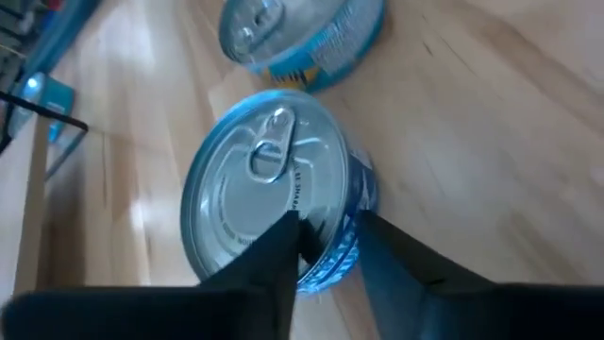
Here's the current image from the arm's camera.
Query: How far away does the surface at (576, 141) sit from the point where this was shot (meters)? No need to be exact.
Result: around 0.09m
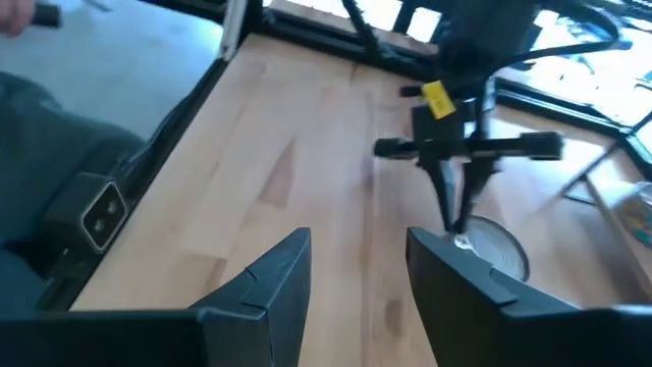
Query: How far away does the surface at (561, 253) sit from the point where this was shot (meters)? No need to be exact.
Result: around 0.40m
